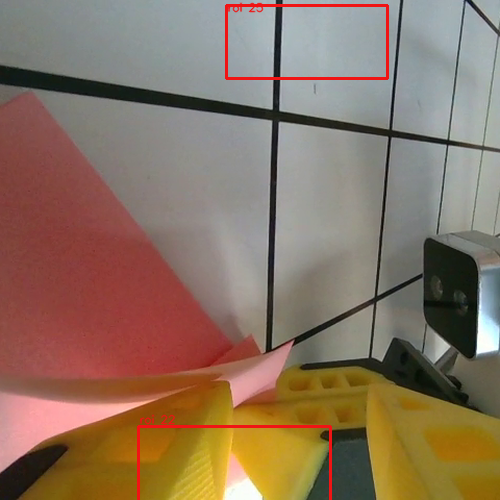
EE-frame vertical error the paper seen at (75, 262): up: 2.2cm
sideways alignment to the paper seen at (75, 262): left: 5.9cm
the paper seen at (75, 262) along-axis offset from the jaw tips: 2.7cm
